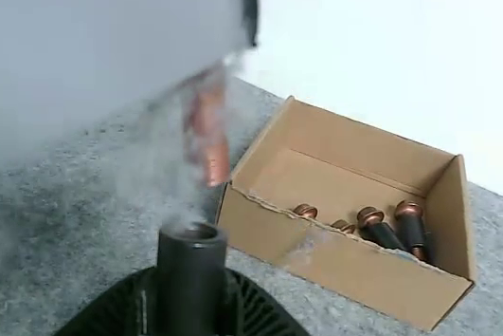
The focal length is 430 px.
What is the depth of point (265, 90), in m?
0.503
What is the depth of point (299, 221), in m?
0.255
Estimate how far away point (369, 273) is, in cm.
25.6
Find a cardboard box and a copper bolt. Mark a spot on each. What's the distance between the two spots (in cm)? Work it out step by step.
Cardboard box: pixel (316, 157), depth ≈ 39.6 cm
Copper bolt: pixel (304, 207), depth ≈ 30.9 cm
Offset in the image plane ≈ 5.4 cm
Depth offset = 39.6 - 30.9 = 8.7 cm
Total distance = √(offset in the image plane² + depth offset²) = √(5.4² + 8.7²) = 10.2 cm
